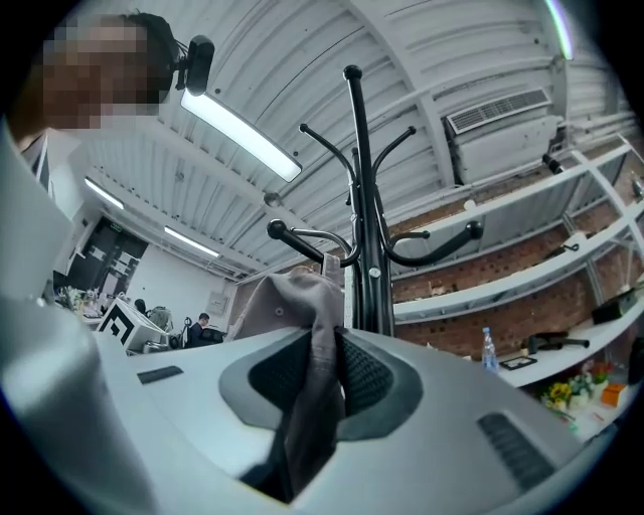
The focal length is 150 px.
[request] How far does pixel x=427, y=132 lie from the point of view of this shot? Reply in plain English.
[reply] Seen from the camera, pixel x=427, y=132 lies at a depth of 1.056 m.
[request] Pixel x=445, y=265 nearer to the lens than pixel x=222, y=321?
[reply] Yes
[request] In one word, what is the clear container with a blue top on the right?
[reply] Bottle
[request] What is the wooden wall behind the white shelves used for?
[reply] The wall behind the white shelves is brick, not wood, and its use beyond being a wall isn't clear.
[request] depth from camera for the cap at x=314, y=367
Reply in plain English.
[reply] The depth at the cap at x=314, y=367 is 0.091 m.
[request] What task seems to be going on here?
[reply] A gripper seems to be holding a piece of fabric, perhaps to hang it up on the black hooks.
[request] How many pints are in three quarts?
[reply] Six pints
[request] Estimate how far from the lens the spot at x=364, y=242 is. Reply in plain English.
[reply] Along the camera's viewing axis, the spot at x=364, y=242 is 0.191 m out.
